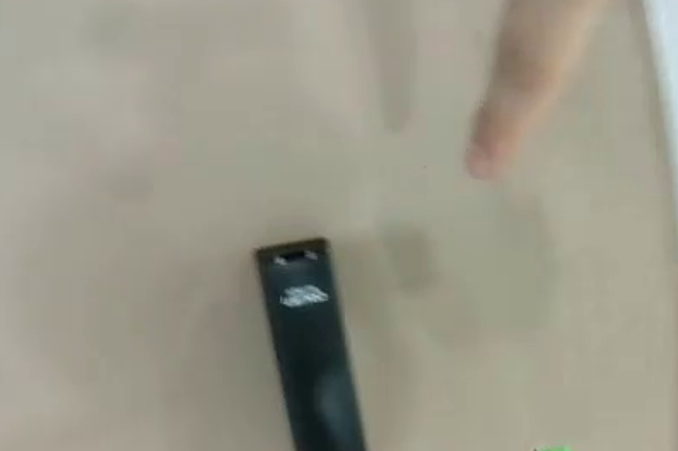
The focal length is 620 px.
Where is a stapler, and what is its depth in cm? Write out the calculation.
Pixel: (315, 402)
Edge pixels: (282, 388), (353, 374)
Apparent size = √((353 − 282)² + (388 − 374)²) = 72 px
True size ≈ 2.9 cm
Distance from the camera = focal length × true size / apparent size = 620 × 2.9 / 72 = 25.0 cm
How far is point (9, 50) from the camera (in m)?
0.223
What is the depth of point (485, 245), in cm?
28.7
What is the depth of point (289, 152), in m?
0.259
